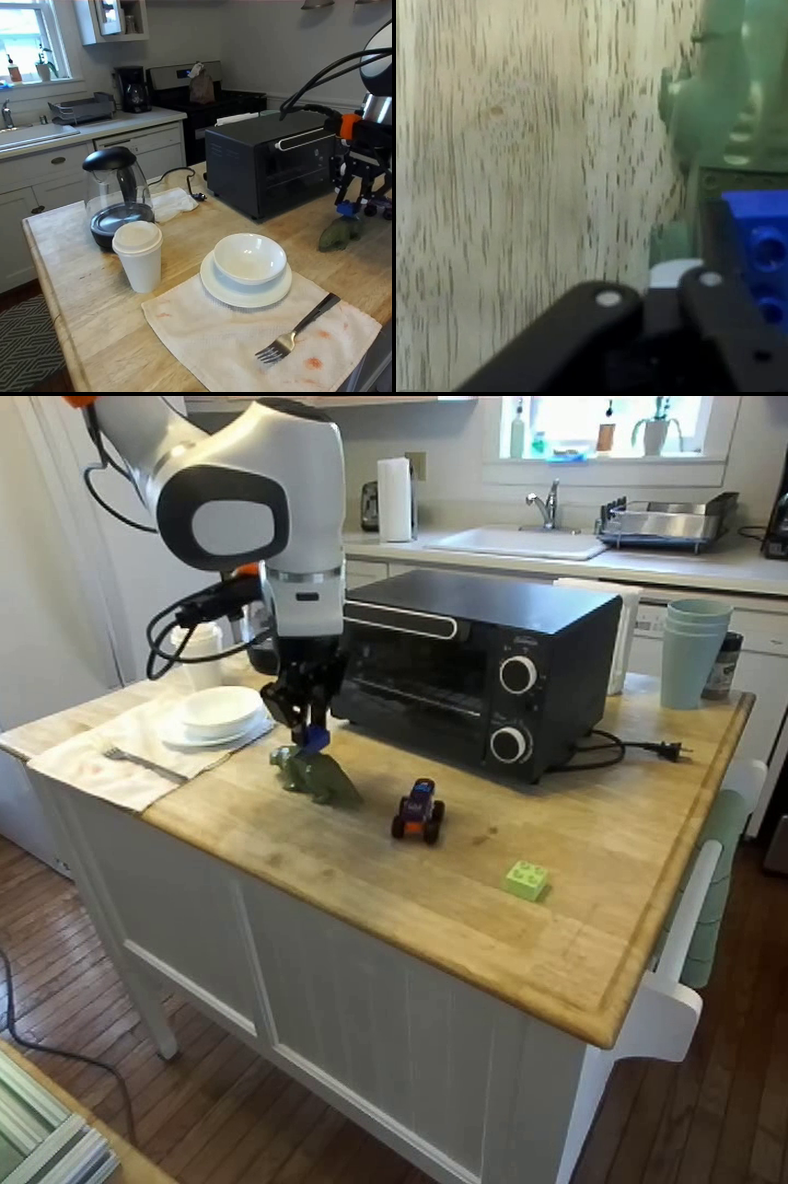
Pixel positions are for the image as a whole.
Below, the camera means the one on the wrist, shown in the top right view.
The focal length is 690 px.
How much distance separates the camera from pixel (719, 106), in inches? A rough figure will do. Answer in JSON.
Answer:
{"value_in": 8}
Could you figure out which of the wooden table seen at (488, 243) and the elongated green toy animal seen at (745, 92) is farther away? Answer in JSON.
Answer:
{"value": "wooden table"}
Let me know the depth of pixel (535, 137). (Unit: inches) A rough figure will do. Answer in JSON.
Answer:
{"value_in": 10}
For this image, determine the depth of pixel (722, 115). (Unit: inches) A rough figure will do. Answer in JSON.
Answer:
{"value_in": 7}
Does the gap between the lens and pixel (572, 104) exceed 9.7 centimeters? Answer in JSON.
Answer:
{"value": true}
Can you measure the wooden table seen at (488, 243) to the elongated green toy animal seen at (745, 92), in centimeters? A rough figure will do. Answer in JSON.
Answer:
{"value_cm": 11}
